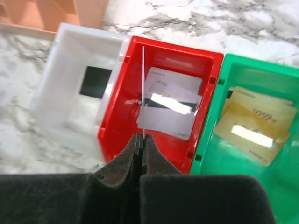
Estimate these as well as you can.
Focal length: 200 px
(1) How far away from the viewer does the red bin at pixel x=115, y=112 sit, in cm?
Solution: 26.6 centimeters
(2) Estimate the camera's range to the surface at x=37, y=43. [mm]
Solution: 411 millimeters
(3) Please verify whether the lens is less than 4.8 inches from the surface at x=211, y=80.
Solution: No
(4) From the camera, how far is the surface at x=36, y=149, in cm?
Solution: 37.4 centimeters
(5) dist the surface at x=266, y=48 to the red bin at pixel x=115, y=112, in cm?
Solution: 23.9 centimeters
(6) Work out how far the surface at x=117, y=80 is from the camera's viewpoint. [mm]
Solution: 262 millimeters
